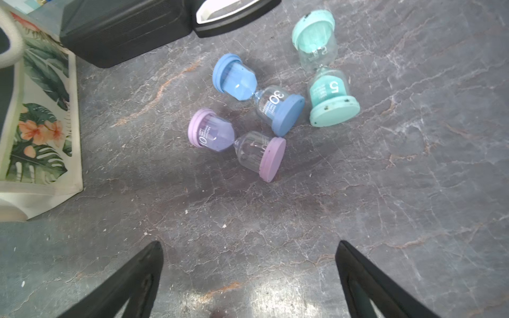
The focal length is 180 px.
Question: Left/right offset of the handle at [209, 27] with respect to the end effector?
Answer: That's 60 millimeters left.

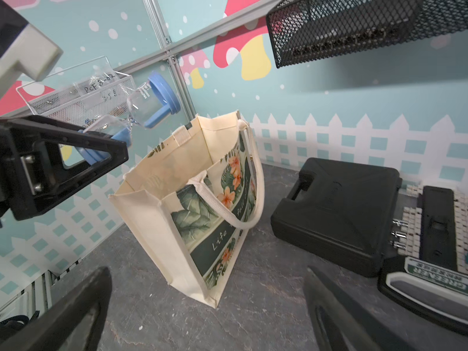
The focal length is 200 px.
Question: Left/right offset of the canvas bag at [174, 198] with respect to the end effector?
Answer: That's 49 millimeters left.

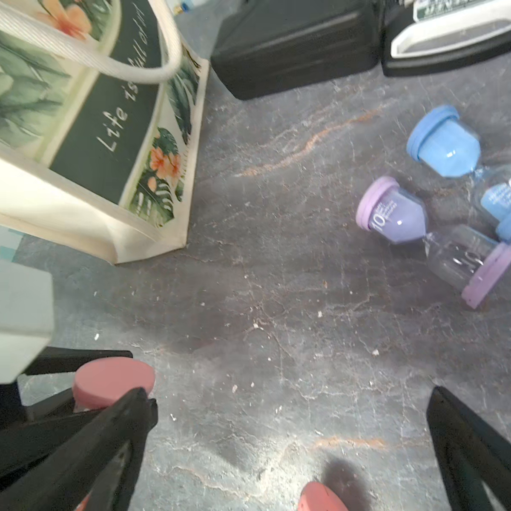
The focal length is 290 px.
Question: Left/right offset of the canvas bag at [50, 147] with respect to the end effector?
Answer: That's 195 millimeters left.

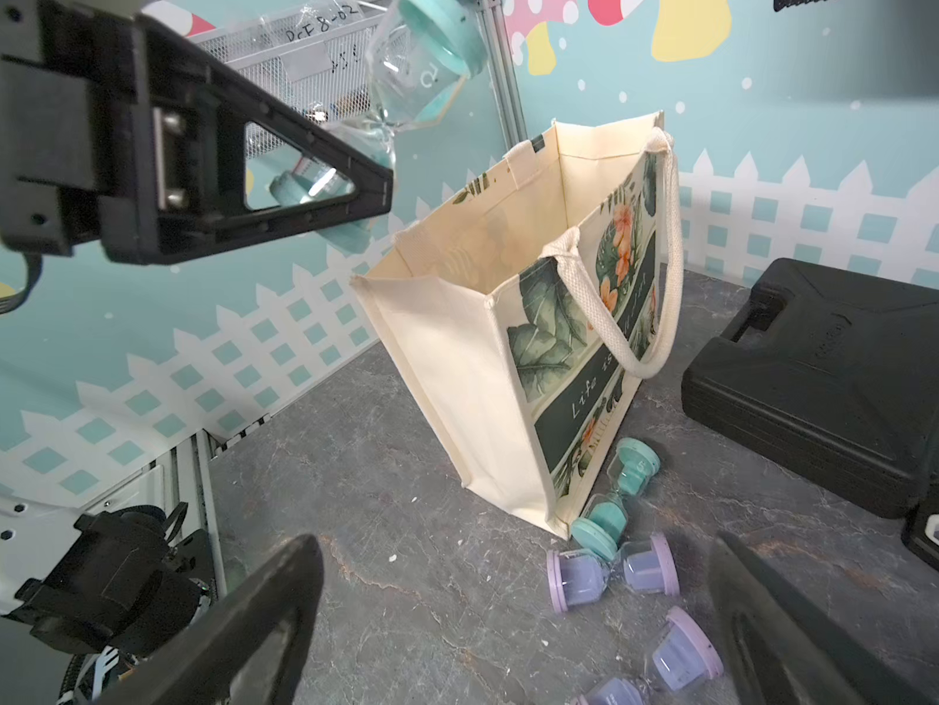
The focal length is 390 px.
Question: Left/right offset of the canvas bag at [511, 291] with respect to the end effector?
Answer: That's 5 millimeters left.

